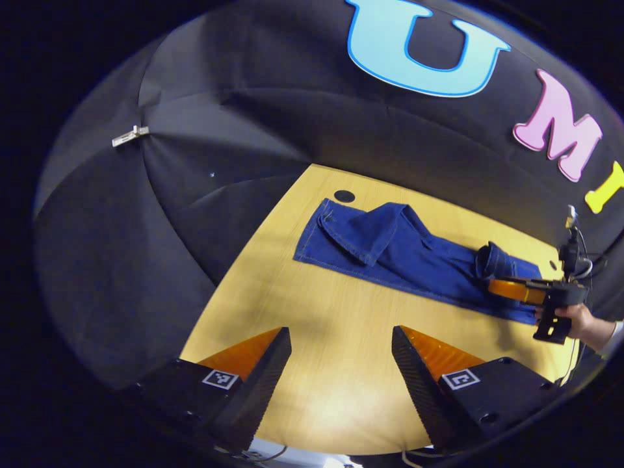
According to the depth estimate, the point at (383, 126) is 394 mm from the camera.
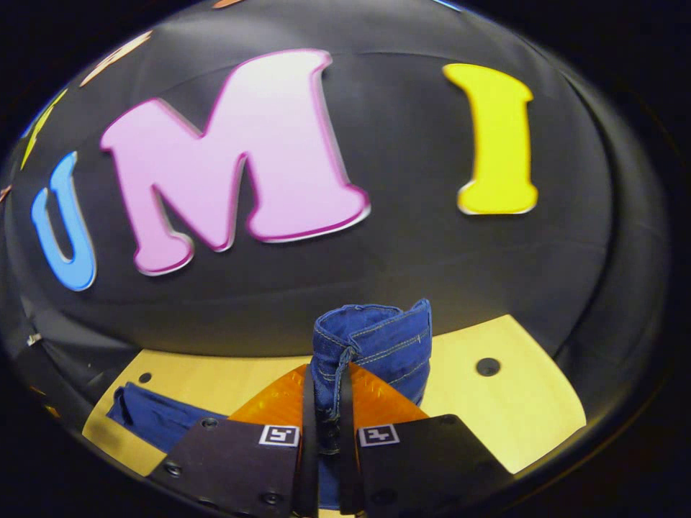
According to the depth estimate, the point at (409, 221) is 269 mm from the camera.
